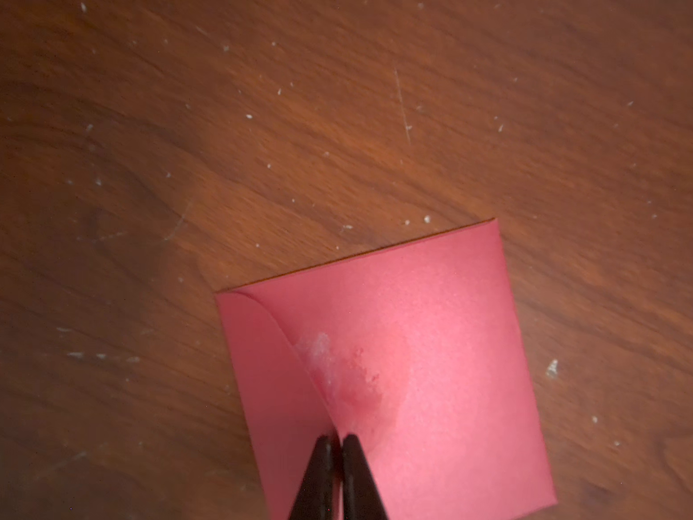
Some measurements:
The forward distance from the fingertips along the gripper's axis to the red envelope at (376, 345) is 1.1 inches.
Measured sideways from the fingers, the position of the red envelope is 0.6 inches to the right.
Viewed through the wrist-mounted camera, the red envelope is displaced vertically from the gripper's boresight by 0.6 inches up.
